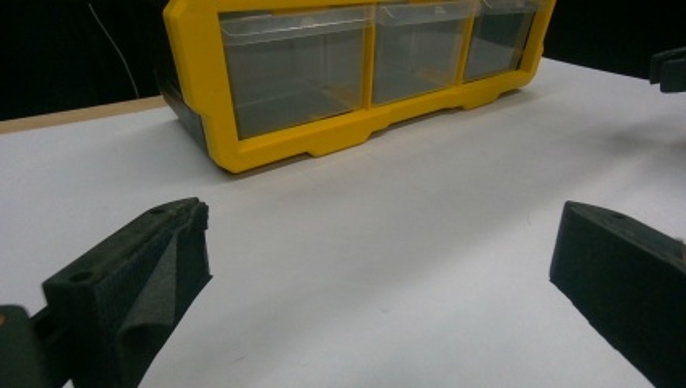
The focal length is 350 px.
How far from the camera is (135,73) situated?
1406 mm

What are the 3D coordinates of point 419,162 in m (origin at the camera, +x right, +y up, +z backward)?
(0.062, 0.026, -0.285)

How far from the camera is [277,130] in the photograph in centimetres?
26.5

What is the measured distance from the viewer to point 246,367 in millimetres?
140

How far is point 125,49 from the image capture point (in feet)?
4.43

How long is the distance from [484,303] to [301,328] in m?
0.09

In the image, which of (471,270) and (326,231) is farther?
(326,231)

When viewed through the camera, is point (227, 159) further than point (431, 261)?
Yes

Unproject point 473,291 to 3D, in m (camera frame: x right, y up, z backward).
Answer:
(0.065, -0.048, -0.174)

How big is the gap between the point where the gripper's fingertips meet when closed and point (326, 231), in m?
0.10

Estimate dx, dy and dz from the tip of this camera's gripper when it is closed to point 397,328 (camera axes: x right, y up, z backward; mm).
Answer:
(14, -52, -42)

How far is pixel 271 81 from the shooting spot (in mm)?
244

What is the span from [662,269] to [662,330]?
12 mm

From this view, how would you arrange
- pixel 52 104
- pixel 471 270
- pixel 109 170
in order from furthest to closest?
pixel 52 104 > pixel 109 170 > pixel 471 270

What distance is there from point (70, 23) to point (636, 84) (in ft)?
5.24

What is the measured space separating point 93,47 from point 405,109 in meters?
1.45

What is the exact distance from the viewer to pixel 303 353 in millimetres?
145

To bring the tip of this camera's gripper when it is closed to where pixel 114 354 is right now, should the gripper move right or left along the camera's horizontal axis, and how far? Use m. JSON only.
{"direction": "left", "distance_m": 0.048}

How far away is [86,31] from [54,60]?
15.2 cm

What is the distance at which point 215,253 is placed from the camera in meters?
0.19

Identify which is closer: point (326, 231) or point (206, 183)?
point (326, 231)

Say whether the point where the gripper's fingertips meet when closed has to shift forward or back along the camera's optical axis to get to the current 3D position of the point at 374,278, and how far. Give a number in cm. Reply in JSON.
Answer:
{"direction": "forward", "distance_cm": 6.7}

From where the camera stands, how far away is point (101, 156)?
28.2 centimetres

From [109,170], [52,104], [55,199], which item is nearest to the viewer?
[55,199]

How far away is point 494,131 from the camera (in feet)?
1.11

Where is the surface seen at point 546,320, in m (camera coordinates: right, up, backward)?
(0.093, -0.058, -0.161)

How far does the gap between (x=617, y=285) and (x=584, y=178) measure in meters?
0.24
